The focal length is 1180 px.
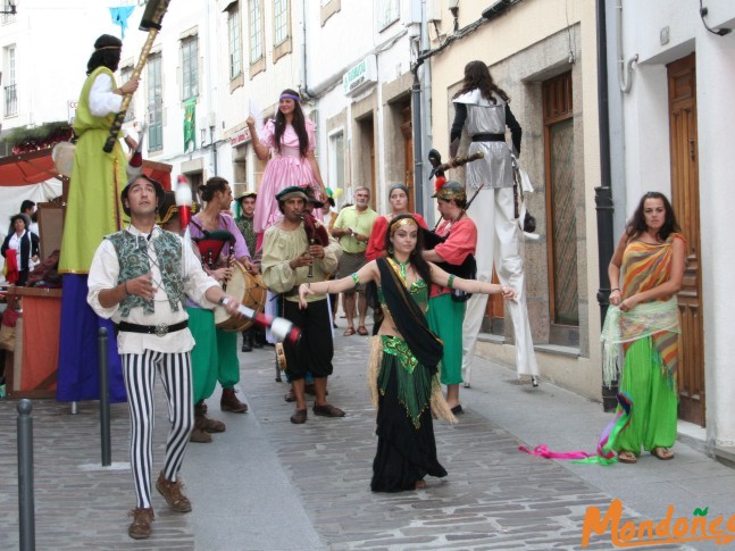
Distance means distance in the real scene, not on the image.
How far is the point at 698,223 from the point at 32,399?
19.7 feet

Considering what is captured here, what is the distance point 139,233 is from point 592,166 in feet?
15.2

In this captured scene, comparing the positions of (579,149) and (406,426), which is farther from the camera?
(579,149)

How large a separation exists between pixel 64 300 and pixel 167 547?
4254 millimetres

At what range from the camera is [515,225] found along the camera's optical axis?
10185mm

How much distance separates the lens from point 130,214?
6.52m

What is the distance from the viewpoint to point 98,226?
9.52 metres

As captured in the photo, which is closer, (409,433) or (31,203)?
(409,433)

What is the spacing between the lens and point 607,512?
637 centimetres

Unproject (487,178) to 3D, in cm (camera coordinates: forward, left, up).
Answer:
(1007, -103, 83)

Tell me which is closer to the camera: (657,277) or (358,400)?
(657,277)

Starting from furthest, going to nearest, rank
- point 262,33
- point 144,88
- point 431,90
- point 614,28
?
point 144,88, point 262,33, point 431,90, point 614,28

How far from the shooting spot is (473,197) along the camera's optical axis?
9931mm

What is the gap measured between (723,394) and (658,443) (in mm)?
521

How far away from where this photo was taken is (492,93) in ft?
33.2

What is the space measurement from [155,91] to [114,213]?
24.5 m

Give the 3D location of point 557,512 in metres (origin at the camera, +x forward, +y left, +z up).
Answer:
(6.43, -1.04, -1.30)

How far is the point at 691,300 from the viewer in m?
8.30

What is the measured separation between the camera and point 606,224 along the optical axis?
915cm

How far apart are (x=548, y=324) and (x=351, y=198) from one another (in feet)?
26.4

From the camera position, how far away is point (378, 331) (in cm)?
736

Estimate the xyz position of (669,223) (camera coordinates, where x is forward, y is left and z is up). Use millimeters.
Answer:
(7621, -1961, 339)

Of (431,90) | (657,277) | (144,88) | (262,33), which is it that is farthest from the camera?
(144,88)
